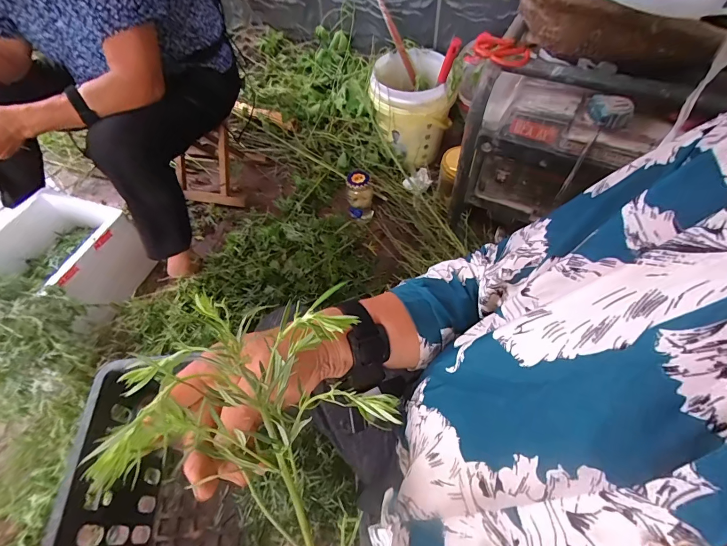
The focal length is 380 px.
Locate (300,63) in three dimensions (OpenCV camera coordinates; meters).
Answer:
(-0.221, -0.737, 1.328)

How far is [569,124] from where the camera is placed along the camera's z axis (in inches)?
29.05

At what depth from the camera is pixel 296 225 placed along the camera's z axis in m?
1.06

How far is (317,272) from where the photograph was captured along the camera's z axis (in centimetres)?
102.1

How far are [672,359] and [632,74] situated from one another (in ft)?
2.49

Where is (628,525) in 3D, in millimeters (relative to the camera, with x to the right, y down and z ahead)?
(113, 108, 161)

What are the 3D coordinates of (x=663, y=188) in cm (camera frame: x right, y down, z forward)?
(15.9, -4.4, 20.0)

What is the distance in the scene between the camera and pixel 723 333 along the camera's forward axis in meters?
0.16

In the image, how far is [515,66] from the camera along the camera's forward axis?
0.74 m

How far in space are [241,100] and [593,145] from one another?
1102mm

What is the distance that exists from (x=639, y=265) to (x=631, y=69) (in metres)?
0.73

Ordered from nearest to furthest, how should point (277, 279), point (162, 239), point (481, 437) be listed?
point (481, 437)
point (162, 239)
point (277, 279)

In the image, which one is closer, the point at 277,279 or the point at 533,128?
the point at 533,128

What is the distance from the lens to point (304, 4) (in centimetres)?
128.9

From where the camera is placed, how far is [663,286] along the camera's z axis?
0.594 feet

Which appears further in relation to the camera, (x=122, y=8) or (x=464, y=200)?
(x=464, y=200)

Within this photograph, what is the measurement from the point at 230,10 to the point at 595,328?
1.59m

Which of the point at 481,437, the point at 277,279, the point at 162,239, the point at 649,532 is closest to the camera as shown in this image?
the point at 649,532

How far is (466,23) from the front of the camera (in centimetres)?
127.6

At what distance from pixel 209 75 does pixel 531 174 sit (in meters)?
0.78

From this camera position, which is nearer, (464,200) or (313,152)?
(464,200)

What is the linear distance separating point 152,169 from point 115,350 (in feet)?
1.47

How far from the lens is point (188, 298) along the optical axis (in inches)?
36.73
